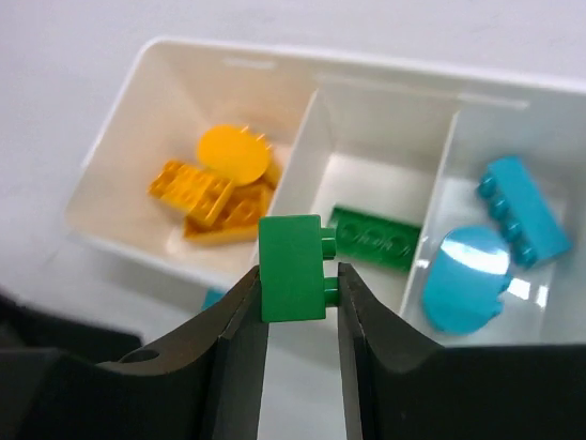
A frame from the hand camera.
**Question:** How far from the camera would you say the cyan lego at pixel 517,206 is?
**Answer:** 0.241 m

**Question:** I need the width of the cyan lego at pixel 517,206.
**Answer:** 0.029 m

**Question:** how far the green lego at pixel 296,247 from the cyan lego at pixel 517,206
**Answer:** 0.164 m

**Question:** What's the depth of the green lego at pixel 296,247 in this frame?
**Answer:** 0.130 m

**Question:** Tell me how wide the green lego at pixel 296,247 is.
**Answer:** 0.019 m

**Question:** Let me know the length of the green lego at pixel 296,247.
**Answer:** 0.031 m

